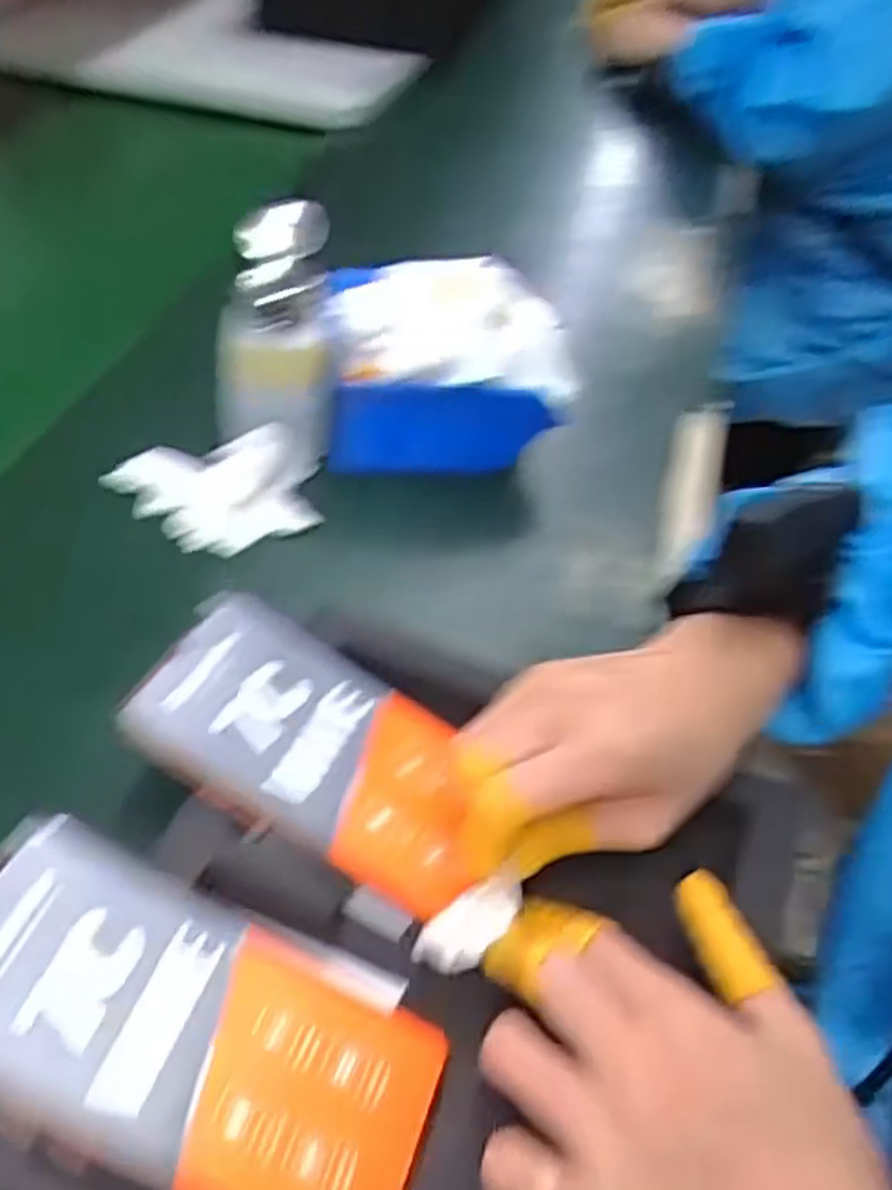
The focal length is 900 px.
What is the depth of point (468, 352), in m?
0.487
